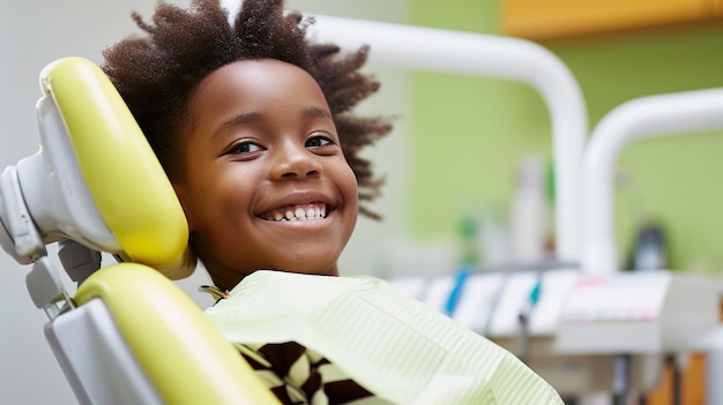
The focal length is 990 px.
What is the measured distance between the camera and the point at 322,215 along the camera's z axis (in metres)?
0.83

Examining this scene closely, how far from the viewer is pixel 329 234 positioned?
0.82 meters

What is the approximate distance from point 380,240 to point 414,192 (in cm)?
35

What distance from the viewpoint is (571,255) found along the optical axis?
1587 mm

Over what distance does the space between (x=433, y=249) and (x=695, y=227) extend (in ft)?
2.28

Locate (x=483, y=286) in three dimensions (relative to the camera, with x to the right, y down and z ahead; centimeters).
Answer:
(18, 13, 148)

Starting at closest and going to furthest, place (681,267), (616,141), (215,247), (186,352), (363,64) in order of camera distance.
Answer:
1. (186,352)
2. (215,247)
3. (363,64)
4. (616,141)
5. (681,267)

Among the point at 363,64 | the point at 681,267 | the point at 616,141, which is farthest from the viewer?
the point at 681,267

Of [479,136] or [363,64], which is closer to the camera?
[363,64]

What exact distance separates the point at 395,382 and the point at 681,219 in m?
2.13

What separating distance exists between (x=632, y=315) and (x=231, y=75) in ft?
2.24

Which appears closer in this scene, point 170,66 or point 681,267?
point 170,66

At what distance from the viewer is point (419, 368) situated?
2.22 ft

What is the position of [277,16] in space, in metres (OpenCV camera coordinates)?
(-0.08, -0.17, 0.89)

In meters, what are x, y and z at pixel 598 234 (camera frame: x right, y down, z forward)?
(0.37, 0.05, 1.54)

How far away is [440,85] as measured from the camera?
3.03 m

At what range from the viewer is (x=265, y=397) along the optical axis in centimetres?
63

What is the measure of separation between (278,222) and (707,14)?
1.98 meters

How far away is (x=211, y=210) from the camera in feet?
2.65

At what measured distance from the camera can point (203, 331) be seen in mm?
652

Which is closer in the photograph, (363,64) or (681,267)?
(363,64)

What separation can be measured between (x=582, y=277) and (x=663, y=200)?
1369mm

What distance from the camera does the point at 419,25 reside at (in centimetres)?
305
